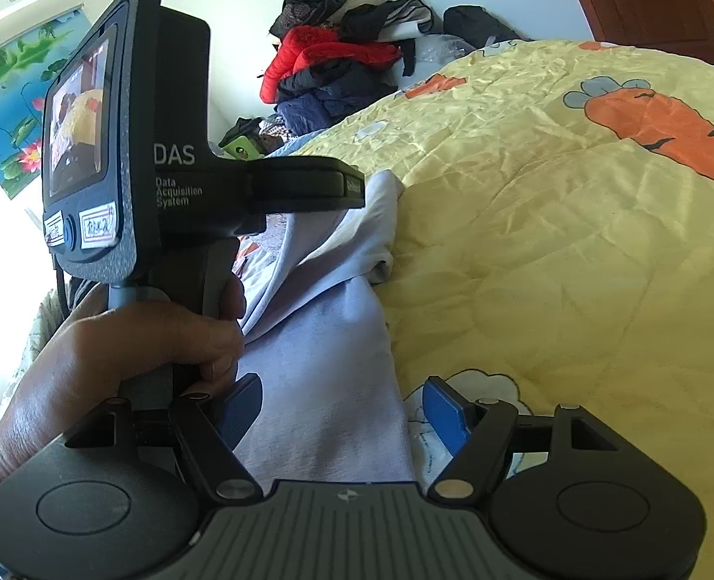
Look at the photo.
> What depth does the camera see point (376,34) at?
136.3 centimetres
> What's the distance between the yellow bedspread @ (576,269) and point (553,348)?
4.8 centimetres
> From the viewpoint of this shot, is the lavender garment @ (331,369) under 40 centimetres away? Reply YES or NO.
YES
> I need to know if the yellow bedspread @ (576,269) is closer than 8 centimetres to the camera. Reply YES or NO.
NO
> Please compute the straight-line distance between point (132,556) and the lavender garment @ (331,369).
16.8 centimetres
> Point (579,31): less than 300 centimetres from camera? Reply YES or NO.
YES
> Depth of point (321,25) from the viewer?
136.4 centimetres
